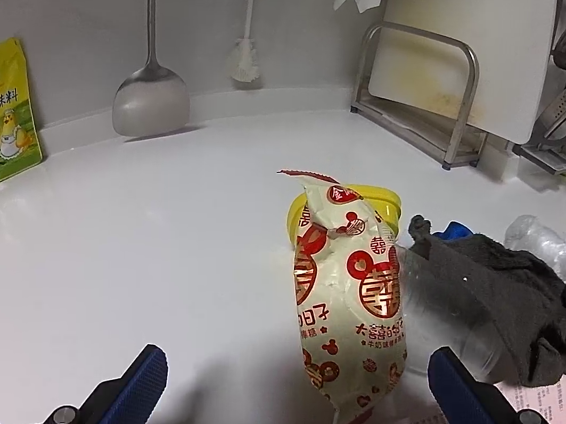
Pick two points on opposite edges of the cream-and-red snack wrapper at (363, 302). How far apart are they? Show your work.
Physical size ≈ 4.2 cm
Edges: (297, 310), (400, 299)
Size in the image = √((400 − 297)² + (310 − 299)²) = 104 px
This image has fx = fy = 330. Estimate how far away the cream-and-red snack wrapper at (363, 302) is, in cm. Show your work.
Distance = focal length × physical size ÷ size in the image = 330 × 4.2 ÷ 104 = 13.3 cm
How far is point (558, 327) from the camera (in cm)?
13.1
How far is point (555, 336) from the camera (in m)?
0.13
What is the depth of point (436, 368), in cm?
10.4
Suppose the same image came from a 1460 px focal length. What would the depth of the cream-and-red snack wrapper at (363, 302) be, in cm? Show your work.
Distance = focal length × physical size ÷ size in the image = 1460 × 4.2 ÷ 104 = 59.0 cm
